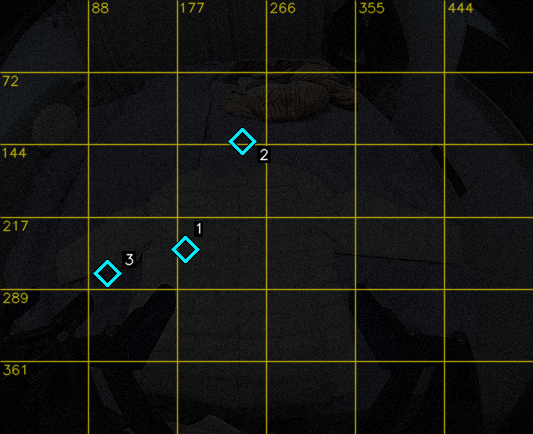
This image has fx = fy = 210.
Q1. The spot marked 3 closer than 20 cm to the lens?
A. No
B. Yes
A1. A

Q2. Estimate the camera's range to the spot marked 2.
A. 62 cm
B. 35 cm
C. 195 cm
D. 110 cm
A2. A

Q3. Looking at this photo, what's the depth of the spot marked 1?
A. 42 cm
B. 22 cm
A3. A

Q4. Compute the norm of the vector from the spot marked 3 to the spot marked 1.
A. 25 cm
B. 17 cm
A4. A

